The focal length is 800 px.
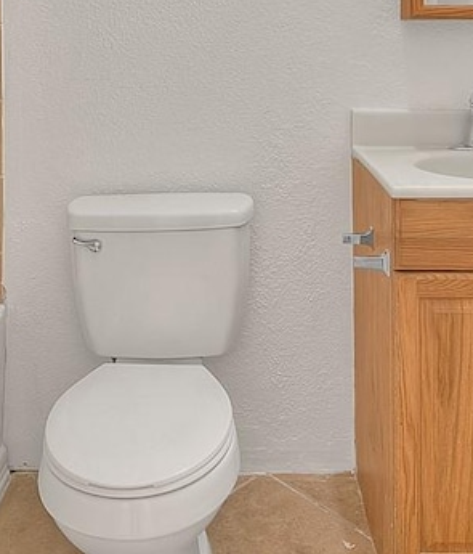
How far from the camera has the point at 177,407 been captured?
1.55 meters

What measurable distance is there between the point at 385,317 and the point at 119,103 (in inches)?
34.3

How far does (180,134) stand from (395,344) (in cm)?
81

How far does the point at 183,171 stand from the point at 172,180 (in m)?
0.04

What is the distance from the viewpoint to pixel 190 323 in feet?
6.10

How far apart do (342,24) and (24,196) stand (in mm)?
917

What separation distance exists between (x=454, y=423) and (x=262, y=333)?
2.13 feet

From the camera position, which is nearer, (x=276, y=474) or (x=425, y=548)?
(x=425, y=548)

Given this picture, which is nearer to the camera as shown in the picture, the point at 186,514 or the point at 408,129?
the point at 186,514

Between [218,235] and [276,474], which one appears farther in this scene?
[276,474]

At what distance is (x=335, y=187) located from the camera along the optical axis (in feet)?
6.74

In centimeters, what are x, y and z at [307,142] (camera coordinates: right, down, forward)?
(18, -34, 203)

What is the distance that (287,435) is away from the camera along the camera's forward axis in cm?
216

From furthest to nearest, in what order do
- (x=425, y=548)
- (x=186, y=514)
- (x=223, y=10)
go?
(x=223, y=10)
(x=425, y=548)
(x=186, y=514)

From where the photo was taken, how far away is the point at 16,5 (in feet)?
6.40

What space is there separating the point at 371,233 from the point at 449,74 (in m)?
0.53

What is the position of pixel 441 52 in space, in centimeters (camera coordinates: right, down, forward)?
(52, -57, 200)

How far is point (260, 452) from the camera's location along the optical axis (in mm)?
2165

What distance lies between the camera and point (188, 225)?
181 centimetres

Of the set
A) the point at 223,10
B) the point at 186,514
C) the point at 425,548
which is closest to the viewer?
the point at 186,514

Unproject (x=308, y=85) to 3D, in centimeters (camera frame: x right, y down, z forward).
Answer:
(18, -48, 201)

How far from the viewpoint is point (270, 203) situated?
6.74 ft

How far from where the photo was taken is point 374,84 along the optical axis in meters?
2.01
